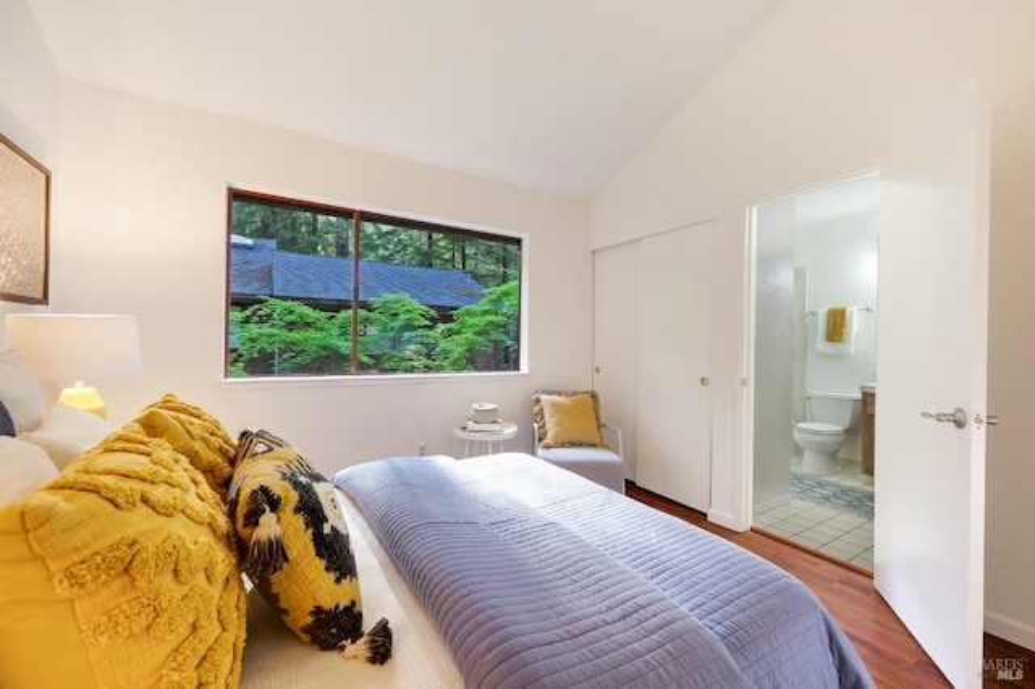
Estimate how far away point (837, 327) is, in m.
4.090
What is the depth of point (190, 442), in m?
1.108
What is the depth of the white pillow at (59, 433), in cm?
113.0
